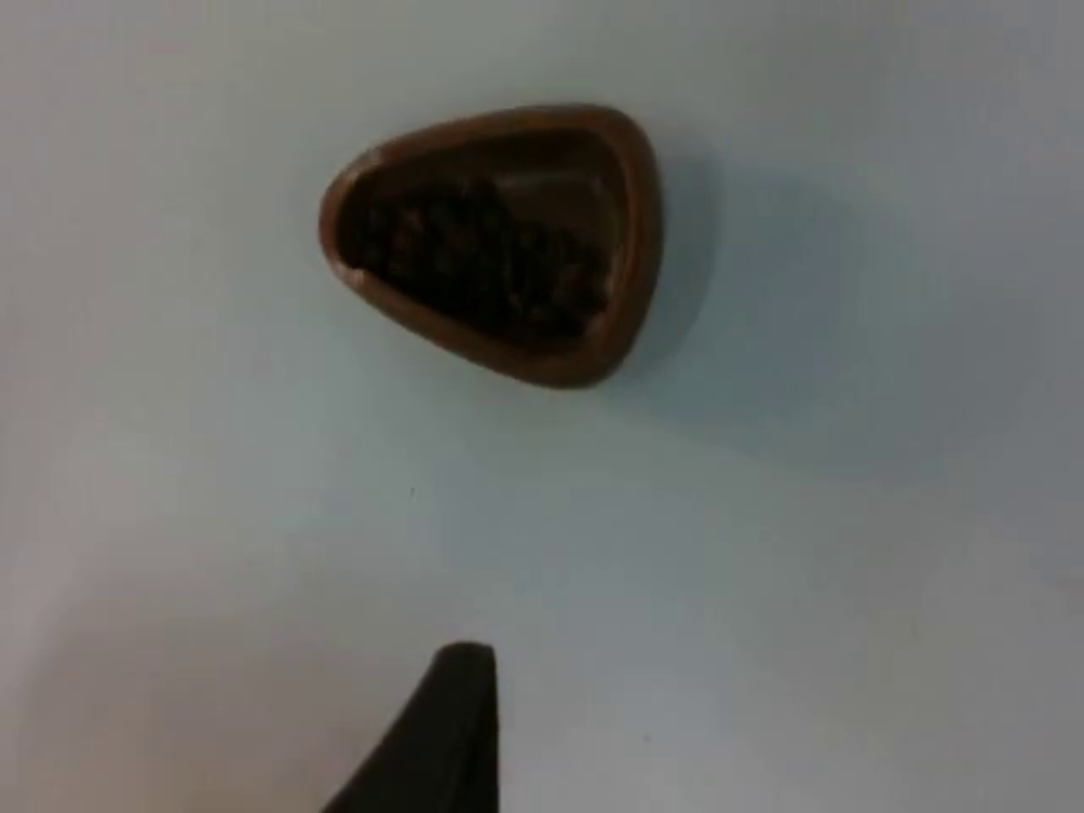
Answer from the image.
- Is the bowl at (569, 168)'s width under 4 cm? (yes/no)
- No
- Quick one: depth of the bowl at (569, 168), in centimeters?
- 28.8 cm
